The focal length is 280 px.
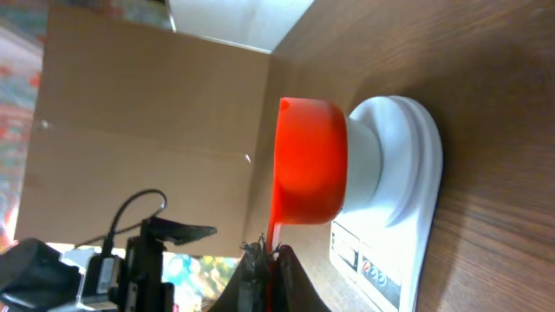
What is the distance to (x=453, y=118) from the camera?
249 mm

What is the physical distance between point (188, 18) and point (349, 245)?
2.834 ft

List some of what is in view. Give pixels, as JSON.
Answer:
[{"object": "scoop", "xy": [311, 161]}]

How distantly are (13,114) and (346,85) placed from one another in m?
3.28

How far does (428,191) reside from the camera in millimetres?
238

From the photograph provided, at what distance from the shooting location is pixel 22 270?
10.80 inches

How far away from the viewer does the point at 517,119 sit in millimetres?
198

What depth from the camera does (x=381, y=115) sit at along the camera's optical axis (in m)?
0.28

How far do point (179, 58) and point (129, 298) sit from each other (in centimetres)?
89.7

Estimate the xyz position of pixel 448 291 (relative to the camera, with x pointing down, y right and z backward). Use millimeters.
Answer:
(111, 141, -227)

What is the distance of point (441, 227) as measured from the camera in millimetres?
243

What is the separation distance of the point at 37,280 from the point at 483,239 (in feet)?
1.33

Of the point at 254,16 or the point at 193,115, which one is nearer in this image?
the point at 254,16

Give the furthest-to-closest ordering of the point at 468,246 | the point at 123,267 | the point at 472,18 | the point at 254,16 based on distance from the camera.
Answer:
the point at 254,16 > the point at 123,267 > the point at 472,18 > the point at 468,246

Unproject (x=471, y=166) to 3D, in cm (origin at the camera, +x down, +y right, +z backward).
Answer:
(0.9, 15.8, -22.5)

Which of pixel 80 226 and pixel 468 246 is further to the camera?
pixel 80 226

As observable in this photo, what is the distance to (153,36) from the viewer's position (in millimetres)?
993

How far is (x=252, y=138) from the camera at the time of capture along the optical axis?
109.3 cm
